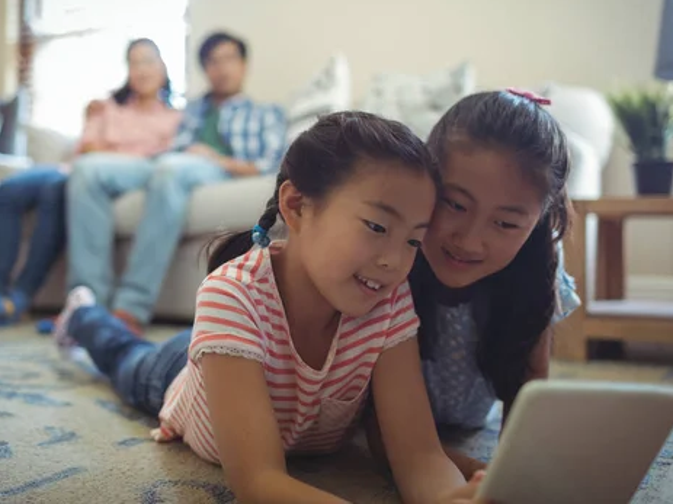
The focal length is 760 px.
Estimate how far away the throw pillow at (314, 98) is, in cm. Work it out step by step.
Edges: (286, 133), (351, 73)
Physical size ≈ 30.3 cm
Size in pixels = √((351 - 286)² + (133 - 73)²) = 88 px
Distance from the camera = focal length · physical size / size in pixels = 760 · 30.3 / 88 = 261.7 cm
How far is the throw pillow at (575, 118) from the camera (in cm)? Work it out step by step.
Edges: (547, 84), (604, 164)
Physical size ≈ 29.5 cm
Size in pixels = √((604 - 547)² + (164 - 84)²) = 98 px
Distance from the camera = focal length · physical size / size in pixels = 760 · 29.5 / 98 = 228.8 cm
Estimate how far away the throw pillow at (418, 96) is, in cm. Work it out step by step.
Edges: (362, 104), (475, 89)
Physical size ≈ 35.5 cm
Size in pixels = √((475 - 362)² + (104 - 89)²) = 114 px
Distance from the camera = focal length · physical size / size in pixels = 760 · 35.5 / 114 = 236.7 cm
